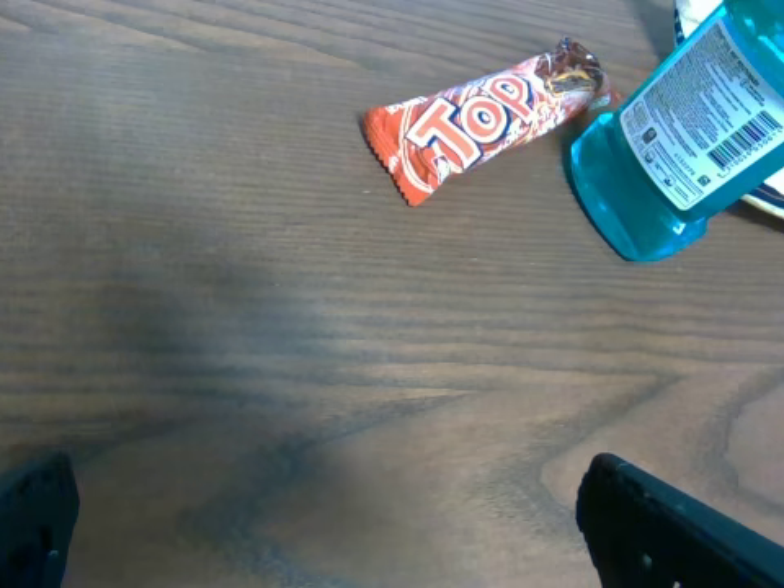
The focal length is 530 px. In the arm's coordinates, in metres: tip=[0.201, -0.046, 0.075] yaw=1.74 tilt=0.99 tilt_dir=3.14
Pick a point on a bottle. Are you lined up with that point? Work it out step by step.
Bottle: at (735, 106)
Going straight down, the gripper lands at: (248, 528)
Offset right in the image: about 0.167 m
Offset up in the image: about 0.150 m
Image right, in the arm's axes = (cos(yaw), sin(yaw)) = (cos(1.74), sin(1.74)) = (-0.168, 0.986)
Image up, in the arm's axes = (-sin(yaw), cos(yaw)) = (-0.986, -0.168)
Move = offset right * image right + offset up * image up = 0.167 * (-0.168, 0.986) + 0.150 * (-0.986, -0.168) = (-0.176, 0.139) m
Target = tip + move = (0.201, -0.046) + (-0.176, 0.139) = (0.025, 0.093) m
Distance to move = sqrt((-0.176)^2 + 0.139^2) = 0.224 m
Lined up (within 0.02 m)? 0.224 >= 0.02, so no
